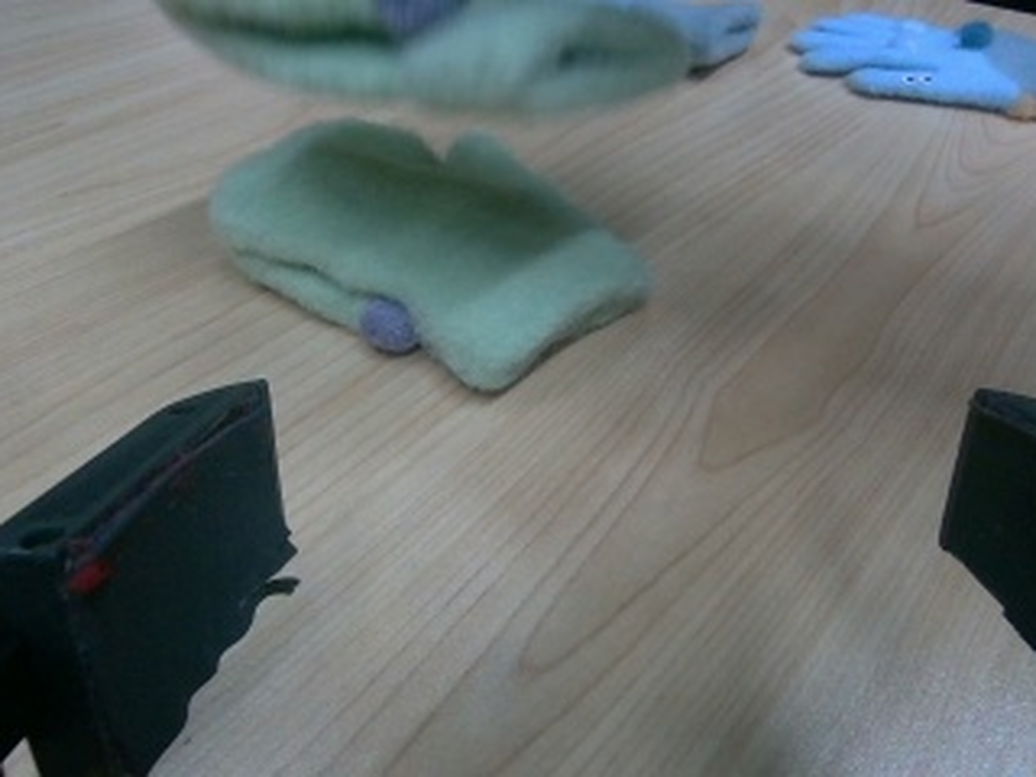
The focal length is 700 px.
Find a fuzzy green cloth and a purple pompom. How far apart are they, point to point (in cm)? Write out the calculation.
Fuzzy green cloth: at (357, 218), depth ≈ 18.4 cm
Purple pompom: at (386, 322), depth ≈ 17.0 cm
Gap in the image plane ≈ 3.1 cm
Depth gap = 18.4 - 17.0 = 1.4 cm
Straight-line distance = sqrt(gap in the image plane^2 + depth gap^2) = sqrt(3.1^2 + 1.4^2) = 3.4 cm
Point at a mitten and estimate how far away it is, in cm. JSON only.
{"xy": [982, 69], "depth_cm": 28.0}
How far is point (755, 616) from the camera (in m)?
0.129
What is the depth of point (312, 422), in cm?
16.2
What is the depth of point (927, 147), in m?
0.264
